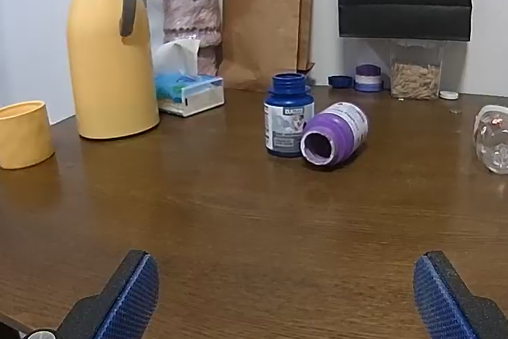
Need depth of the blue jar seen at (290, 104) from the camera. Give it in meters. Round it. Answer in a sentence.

The blue jar seen at (290, 104) lies at roughly 0.52 meters from the camera.

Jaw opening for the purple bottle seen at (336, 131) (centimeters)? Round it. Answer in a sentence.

To fit around the purple bottle seen at (336, 131), the fingers should spread 6 centimeters.

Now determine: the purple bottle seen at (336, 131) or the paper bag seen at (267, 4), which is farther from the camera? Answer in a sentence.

Between the purple bottle seen at (336, 131) and the paper bag seen at (267, 4), the greater distance from the camera belongs to the paper bag.

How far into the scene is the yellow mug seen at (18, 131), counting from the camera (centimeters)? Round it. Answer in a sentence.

The distance from the camera to the yellow mug seen at (18, 131) is 50 centimeters.

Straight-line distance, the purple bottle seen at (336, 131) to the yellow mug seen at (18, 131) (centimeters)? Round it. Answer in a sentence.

A straight line from the purple bottle seen at (336, 131) to the yellow mug seen at (18, 131) would be 43 centimeters long.

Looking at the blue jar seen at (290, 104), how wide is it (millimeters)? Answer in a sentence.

The blue jar seen at (290, 104) has a width of 61 millimeters.

